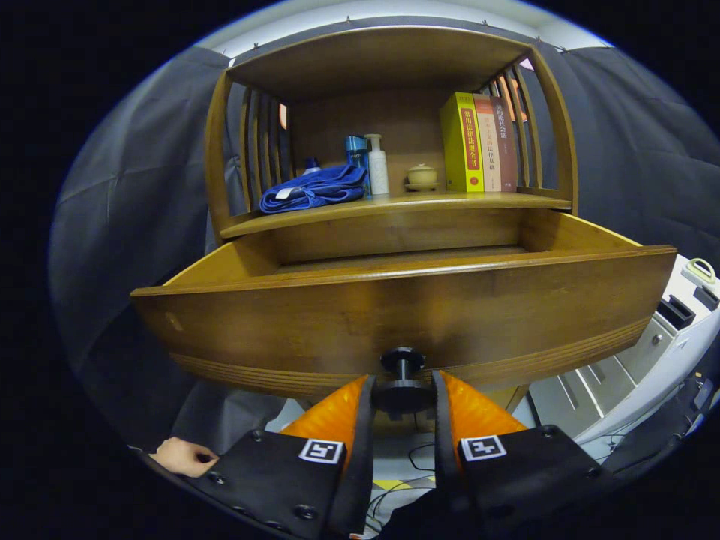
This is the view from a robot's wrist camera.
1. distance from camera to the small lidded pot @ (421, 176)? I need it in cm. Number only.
51.5
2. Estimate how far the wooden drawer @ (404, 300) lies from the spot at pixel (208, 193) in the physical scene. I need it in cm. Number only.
36.6
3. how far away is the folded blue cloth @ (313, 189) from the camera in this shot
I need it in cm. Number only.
38.2
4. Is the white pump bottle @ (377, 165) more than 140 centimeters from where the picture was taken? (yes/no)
No.
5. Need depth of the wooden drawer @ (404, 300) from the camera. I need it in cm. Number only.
13.8
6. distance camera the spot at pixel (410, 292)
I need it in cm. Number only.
13.5
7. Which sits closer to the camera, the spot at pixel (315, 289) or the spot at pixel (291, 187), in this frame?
spot at pixel (315, 289)
